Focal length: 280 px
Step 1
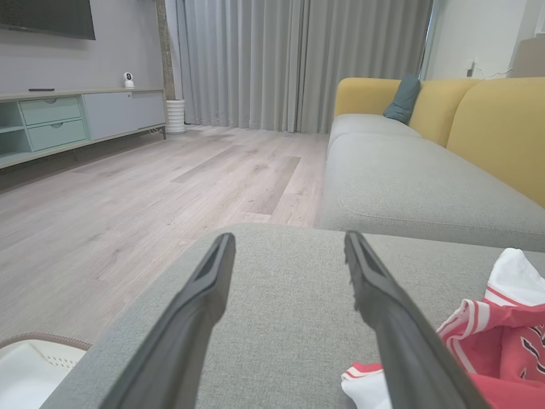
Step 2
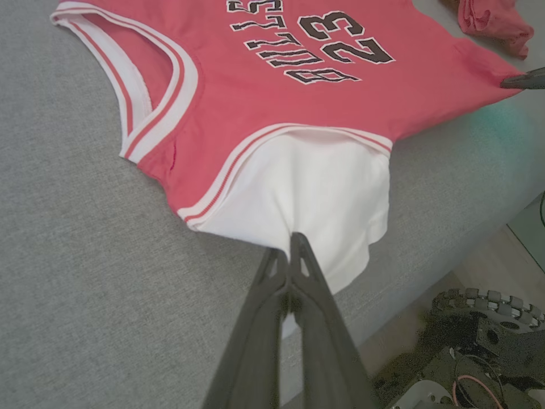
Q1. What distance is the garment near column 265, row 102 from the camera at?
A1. Looks like 22.0 centimetres.

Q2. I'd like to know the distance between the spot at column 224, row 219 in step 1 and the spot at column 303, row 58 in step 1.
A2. The distance is about 287.0 centimetres.

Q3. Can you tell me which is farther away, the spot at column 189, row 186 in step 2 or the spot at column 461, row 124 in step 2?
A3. The spot at column 461, row 124 in step 2 is more distant.

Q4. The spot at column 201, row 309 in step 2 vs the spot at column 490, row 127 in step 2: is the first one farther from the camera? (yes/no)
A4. no

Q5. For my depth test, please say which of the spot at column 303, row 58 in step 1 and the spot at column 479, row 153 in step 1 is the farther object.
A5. The spot at column 303, row 58 in step 1, I'd say.

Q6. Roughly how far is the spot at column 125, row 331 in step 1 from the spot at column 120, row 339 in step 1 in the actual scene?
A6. Straight line: 1.2 centimetres.

